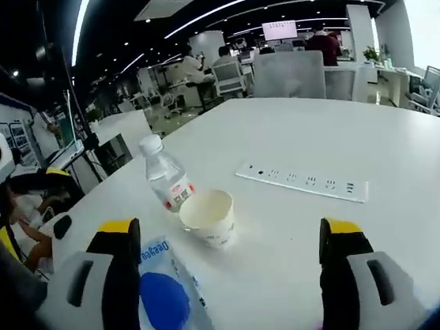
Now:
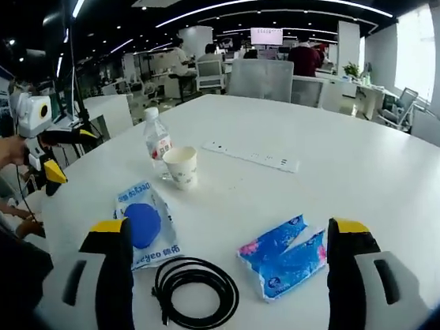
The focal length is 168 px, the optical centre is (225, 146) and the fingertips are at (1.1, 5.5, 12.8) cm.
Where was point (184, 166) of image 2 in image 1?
[216, 229]
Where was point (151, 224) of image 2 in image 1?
[175, 306]
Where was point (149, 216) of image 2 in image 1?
[171, 294]
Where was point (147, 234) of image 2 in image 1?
[171, 321]
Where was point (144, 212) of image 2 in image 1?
[164, 288]
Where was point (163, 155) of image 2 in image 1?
[181, 209]
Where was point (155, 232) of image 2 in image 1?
[182, 319]
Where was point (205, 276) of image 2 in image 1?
out of view
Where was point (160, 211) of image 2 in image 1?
[187, 287]
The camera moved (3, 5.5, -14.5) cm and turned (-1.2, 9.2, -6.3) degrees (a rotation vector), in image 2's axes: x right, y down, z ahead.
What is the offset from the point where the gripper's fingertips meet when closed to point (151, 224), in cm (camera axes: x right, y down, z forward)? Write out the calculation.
In image 1: (175, 306)
Lens distortion: too large to triangulate
Depth: about 27.5 cm
Right of the camera: about -14.4 cm
Down from the camera: about 15.1 cm
From the fingertips = (right, down, depth) - fingertips = (-14.4, 15.1, 27.5) - (1.1, 5.5, 12.8) = (-15.5, 9.6, 14.7) cm
Between the fingers? no
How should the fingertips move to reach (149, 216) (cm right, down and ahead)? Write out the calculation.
In image 1: (171, 294)
Lens distortion: too large to triangulate
Depth: about 29.0 cm
Right of the camera: about -15.3 cm
Down from the camera: about 14.1 cm
From the fingertips = (right, down, depth) - fingertips = (-15.3, 14.1, 29.0) - (1.1, 5.5, 12.8) = (-16.4, 8.6, 16.2) cm
Between the fingers? no
